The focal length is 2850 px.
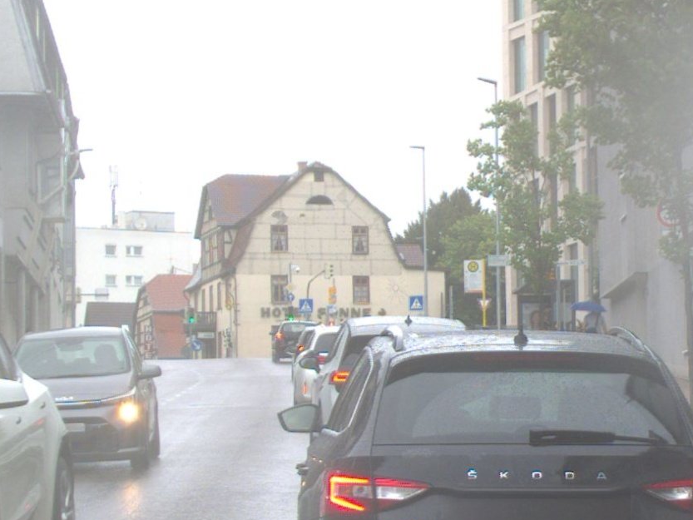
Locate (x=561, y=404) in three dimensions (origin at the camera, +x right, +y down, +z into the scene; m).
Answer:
(0.79, 0.53, 10.42)

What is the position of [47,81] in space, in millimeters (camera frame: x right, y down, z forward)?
(-7790, -4622, 74543)

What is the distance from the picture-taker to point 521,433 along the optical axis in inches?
413

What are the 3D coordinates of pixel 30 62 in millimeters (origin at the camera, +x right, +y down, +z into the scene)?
(-8207, -5088, 74461)

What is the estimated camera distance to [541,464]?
10.4 m

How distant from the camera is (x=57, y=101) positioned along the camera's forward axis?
3016 inches

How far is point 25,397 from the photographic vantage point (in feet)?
50.7

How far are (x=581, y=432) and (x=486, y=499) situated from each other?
44cm

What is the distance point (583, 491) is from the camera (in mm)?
10411

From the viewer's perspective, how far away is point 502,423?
10.5 metres

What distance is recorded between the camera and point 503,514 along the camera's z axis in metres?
10.4

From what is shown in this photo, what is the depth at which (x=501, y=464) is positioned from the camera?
34.2 feet

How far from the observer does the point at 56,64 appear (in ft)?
244
